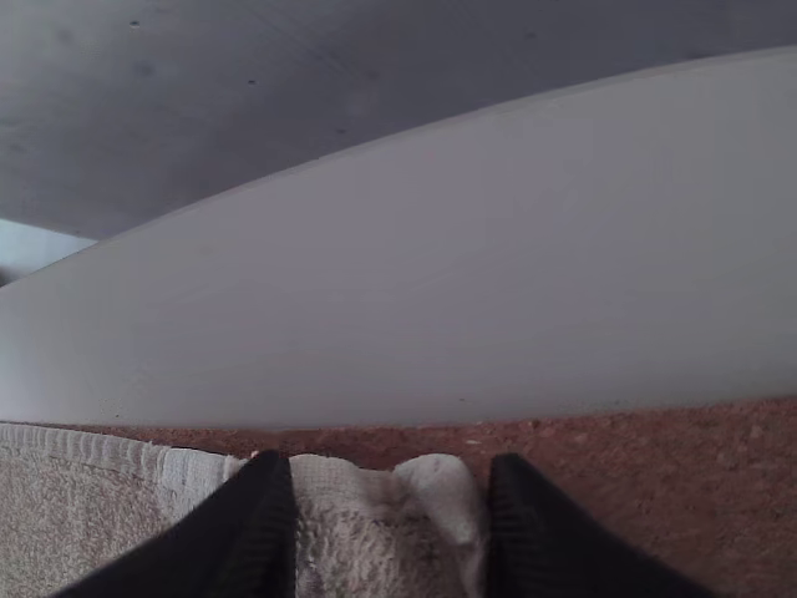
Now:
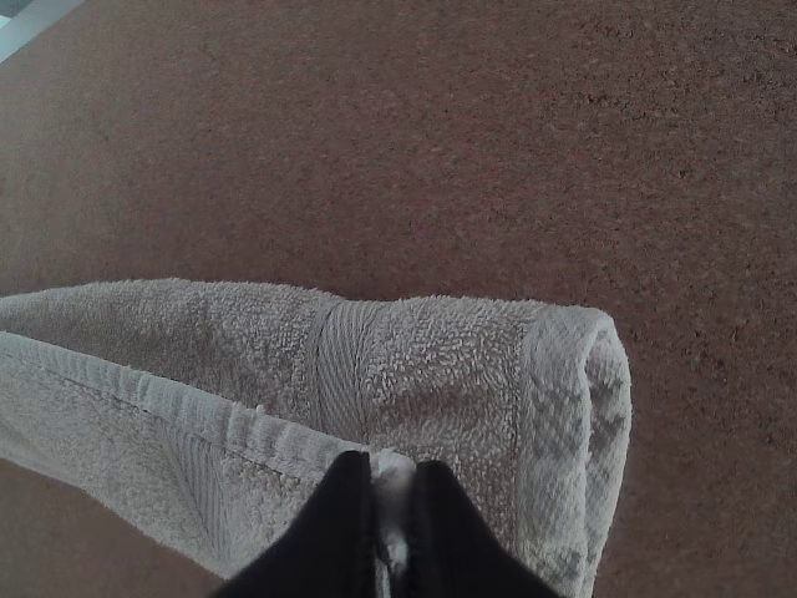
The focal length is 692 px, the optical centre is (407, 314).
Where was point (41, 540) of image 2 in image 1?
out of view
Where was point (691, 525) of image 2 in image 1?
out of view
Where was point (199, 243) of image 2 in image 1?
out of view
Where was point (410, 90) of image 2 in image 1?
out of view
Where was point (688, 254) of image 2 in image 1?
out of view
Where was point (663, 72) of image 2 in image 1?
out of view
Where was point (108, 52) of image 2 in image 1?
out of view
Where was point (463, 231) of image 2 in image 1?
out of view
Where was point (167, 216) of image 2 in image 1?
out of view
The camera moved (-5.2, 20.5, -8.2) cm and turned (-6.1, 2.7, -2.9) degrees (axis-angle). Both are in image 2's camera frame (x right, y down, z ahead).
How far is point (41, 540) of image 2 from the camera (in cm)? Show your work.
Match in image 1: out of view, so can't triangulate
Depth ≈ 32.3 cm
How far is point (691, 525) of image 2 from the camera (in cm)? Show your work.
Match in image 1: out of view, so can't triangulate
Depth ≈ 16.6 cm
